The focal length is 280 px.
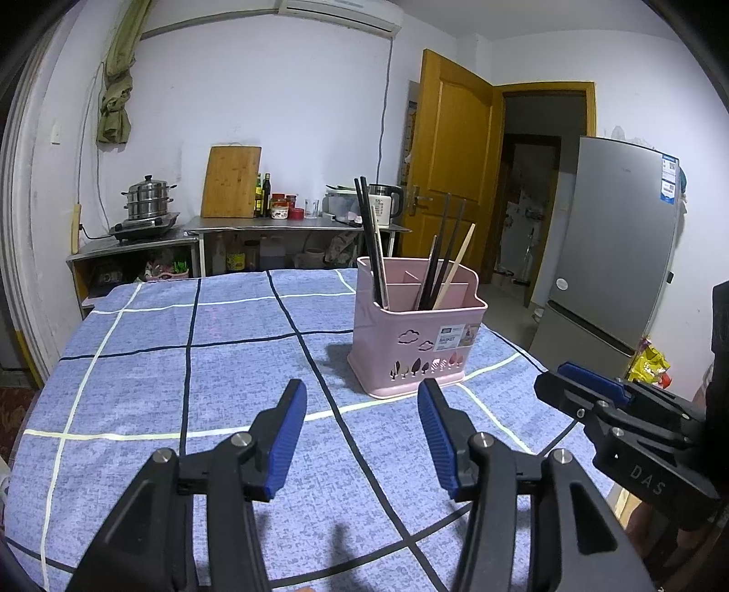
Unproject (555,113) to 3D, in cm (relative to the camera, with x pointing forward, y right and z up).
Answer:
(188.5, 212.6, 217.0)

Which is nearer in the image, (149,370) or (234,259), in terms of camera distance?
(149,370)

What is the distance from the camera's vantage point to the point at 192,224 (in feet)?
3.763

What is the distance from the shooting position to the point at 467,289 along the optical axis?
0.351 meters

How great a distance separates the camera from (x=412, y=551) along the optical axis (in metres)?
0.148

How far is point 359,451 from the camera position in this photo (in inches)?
9.34

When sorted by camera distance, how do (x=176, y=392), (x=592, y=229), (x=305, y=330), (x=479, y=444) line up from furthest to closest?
(x=592, y=229) → (x=305, y=330) → (x=176, y=392) → (x=479, y=444)

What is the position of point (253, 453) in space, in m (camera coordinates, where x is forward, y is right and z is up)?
(0.071, -0.032, -0.041)

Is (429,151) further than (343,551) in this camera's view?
Yes

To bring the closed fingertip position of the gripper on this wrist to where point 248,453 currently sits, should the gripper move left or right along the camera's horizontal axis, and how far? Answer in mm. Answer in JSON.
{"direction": "left", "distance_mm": 32}

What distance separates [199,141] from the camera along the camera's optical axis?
3.933ft

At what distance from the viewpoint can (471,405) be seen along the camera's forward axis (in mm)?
309

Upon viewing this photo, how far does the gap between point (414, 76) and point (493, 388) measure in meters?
2.176

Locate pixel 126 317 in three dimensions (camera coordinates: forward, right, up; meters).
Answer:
(0.375, -0.419, -0.007)

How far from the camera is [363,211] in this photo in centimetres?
26.8

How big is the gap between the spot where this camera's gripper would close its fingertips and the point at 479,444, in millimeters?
68

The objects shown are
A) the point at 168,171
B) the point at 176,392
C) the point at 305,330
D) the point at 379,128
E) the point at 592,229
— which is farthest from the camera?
the point at 379,128

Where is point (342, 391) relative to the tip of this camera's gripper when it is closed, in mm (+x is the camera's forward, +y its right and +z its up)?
(182, -20, -56)

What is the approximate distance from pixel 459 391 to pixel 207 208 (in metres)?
1.597

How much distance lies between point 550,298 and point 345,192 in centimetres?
120.5

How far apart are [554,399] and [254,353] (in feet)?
1.120

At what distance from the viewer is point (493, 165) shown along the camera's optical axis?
1707 millimetres

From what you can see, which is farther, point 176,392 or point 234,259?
point 234,259

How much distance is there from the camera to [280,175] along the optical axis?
1.501m

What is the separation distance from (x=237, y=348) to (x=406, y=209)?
4.749ft

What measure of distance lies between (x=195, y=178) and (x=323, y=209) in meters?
0.836

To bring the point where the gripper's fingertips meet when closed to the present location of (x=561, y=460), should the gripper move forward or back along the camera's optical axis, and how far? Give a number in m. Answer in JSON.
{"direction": "back", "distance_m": 0.072}
